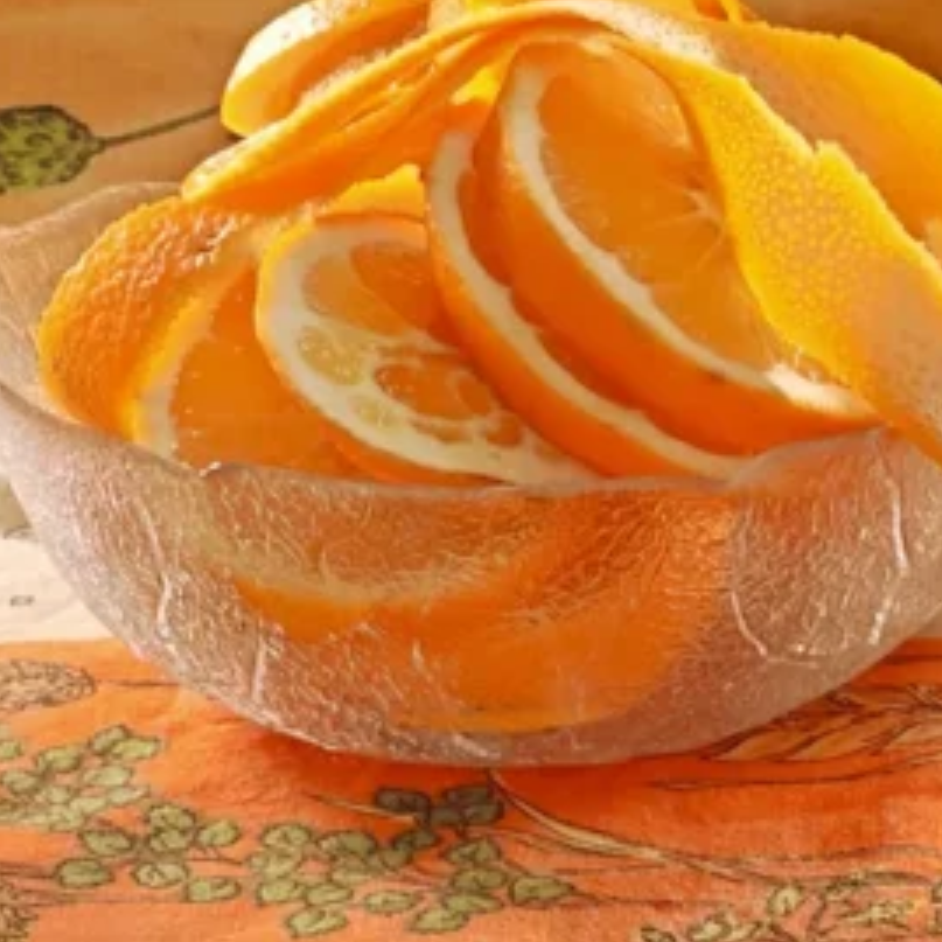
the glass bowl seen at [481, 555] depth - 100.7 centimeters
